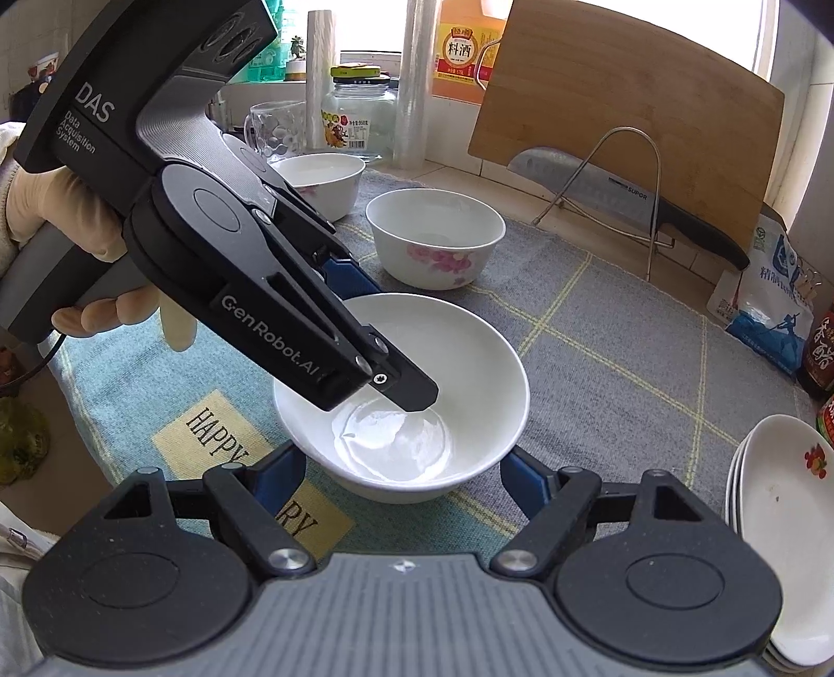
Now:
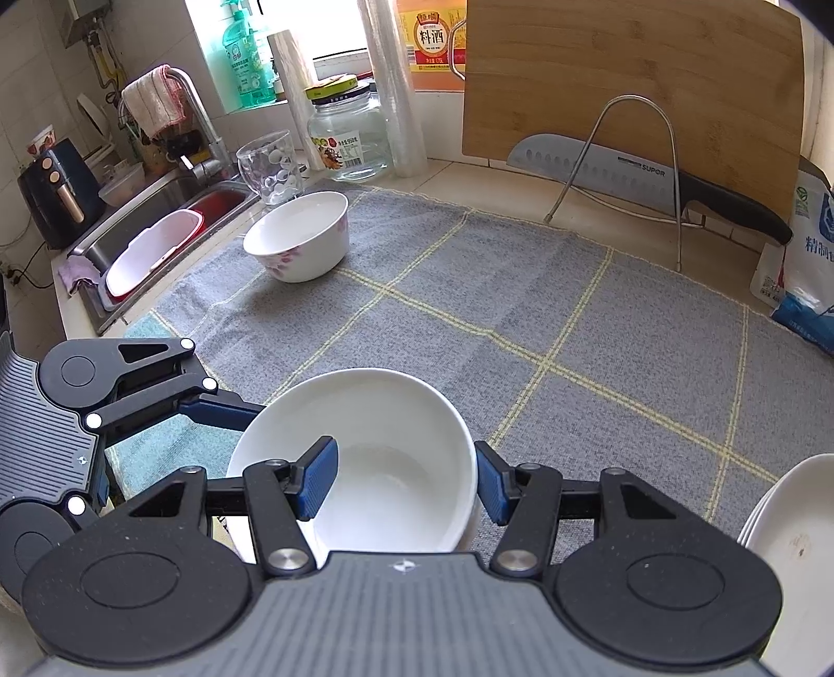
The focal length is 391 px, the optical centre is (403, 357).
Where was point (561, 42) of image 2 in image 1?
[578, 76]
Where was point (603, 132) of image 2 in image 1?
[599, 155]
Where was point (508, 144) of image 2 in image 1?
[511, 151]
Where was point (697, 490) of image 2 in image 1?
[680, 442]
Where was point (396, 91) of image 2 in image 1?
[416, 88]
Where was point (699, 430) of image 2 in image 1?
[674, 397]
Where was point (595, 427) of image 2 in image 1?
[588, 379]
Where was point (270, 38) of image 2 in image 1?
[311, 13]
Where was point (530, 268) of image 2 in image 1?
[521, 254]
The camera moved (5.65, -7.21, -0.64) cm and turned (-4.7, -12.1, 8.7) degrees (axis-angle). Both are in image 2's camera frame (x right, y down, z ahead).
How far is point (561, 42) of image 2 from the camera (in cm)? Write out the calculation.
Same point in image 1: (578, 76)
Lens distortion: too large to triangulate
Depth by eye ≈ 25.8 cm
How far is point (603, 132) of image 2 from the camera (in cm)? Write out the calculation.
Same point in image 1: (599, 155)
Lens distortion: too large to triangulate
Depth by eye ≈ 28.3 cm
